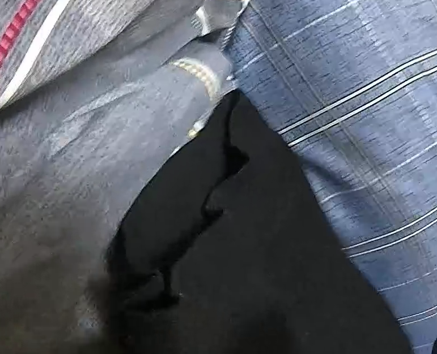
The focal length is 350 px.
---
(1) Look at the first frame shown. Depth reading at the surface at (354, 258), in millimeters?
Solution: 363
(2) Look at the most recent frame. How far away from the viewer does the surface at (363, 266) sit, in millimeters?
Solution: 365
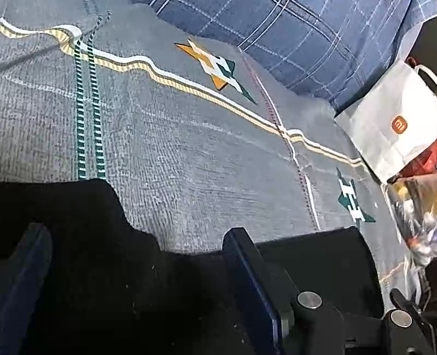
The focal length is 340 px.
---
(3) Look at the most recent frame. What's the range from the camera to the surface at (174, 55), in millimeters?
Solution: 276
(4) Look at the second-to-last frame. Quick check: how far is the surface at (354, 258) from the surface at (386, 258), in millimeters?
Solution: 38
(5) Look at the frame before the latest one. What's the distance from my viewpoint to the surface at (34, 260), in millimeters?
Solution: 97
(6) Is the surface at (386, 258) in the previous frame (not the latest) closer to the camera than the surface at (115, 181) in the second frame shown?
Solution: No
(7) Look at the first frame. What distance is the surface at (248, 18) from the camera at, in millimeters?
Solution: 268
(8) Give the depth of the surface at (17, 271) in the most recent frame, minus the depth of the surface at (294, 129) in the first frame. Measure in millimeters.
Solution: -231
